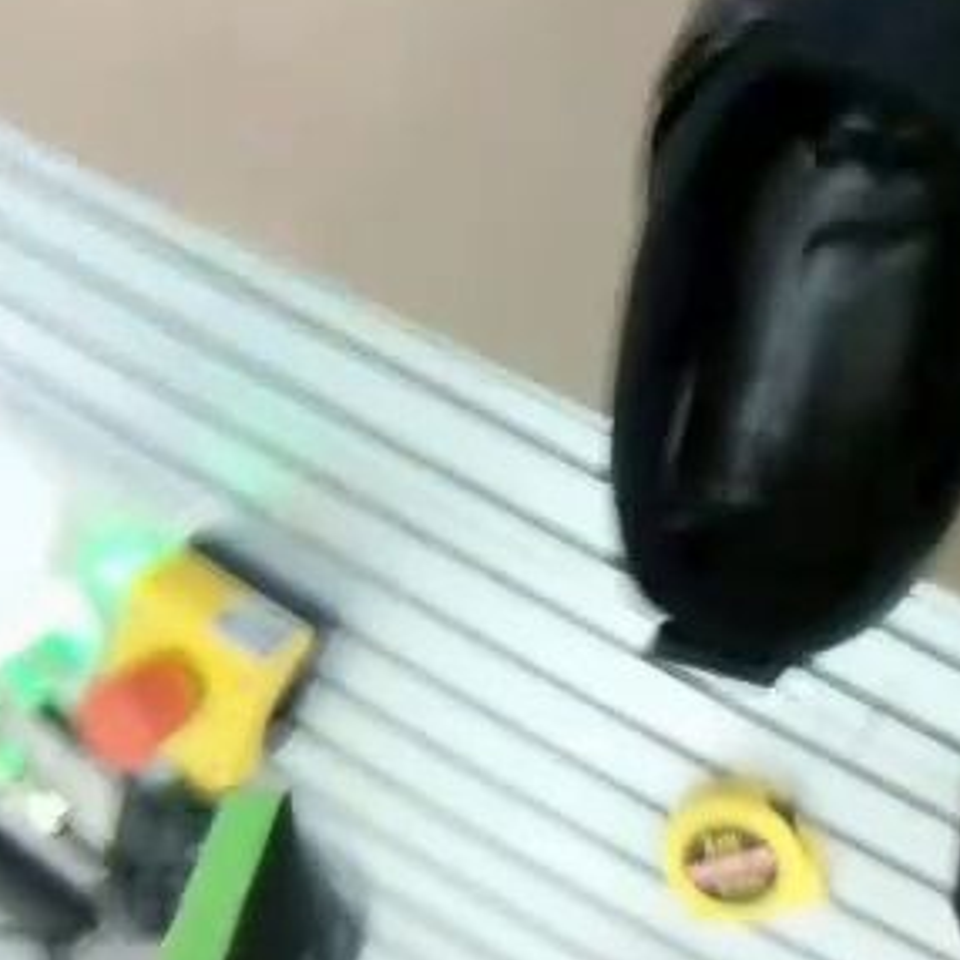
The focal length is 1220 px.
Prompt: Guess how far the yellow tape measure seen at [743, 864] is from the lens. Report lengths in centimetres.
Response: I'd estimate 46.2 centimetres.

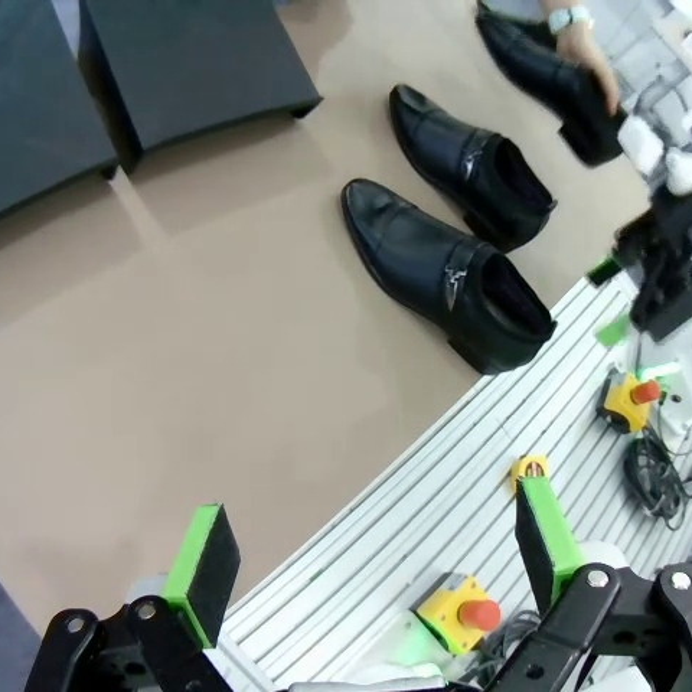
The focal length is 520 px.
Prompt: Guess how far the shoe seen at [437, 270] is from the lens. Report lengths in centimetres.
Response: I'd estimate 51.9 centimetres.

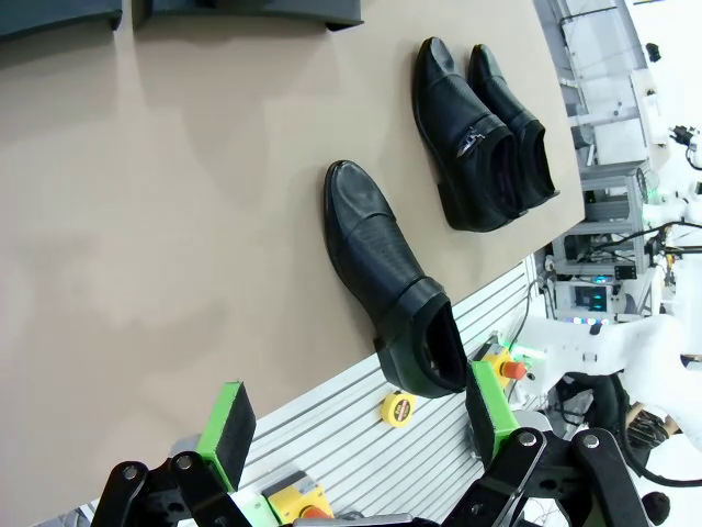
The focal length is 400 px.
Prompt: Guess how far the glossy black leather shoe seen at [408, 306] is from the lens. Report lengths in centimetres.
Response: I'd estimate 36.9 centimetres.

